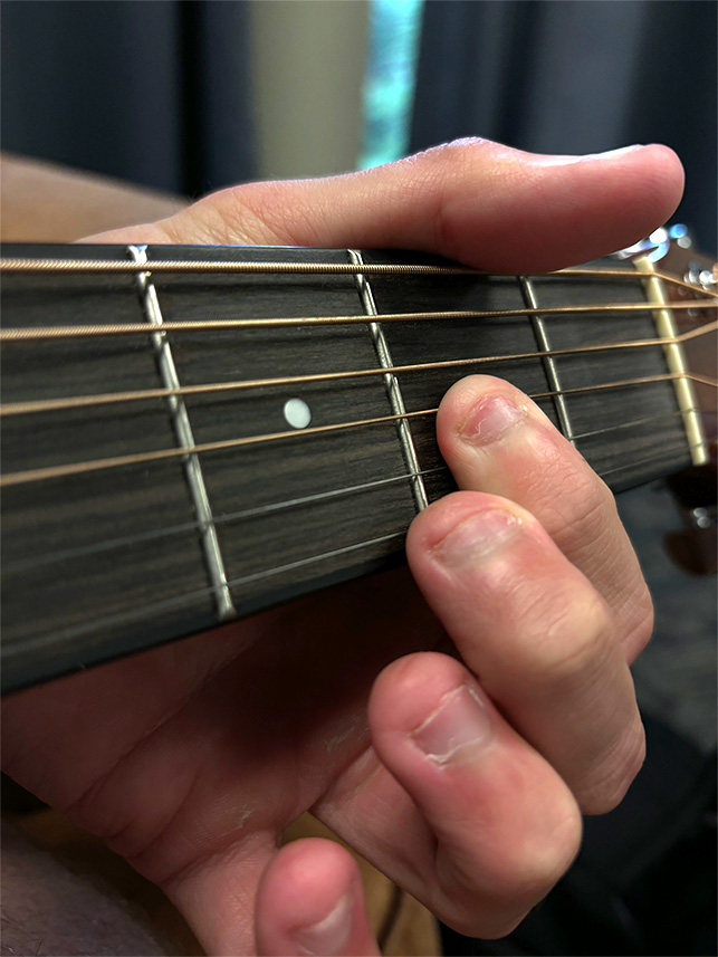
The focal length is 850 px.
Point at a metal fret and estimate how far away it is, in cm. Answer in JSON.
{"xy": [184, 440], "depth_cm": 11.3}
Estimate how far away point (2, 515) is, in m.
0.100
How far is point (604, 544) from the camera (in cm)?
15.2
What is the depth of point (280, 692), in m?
0.164
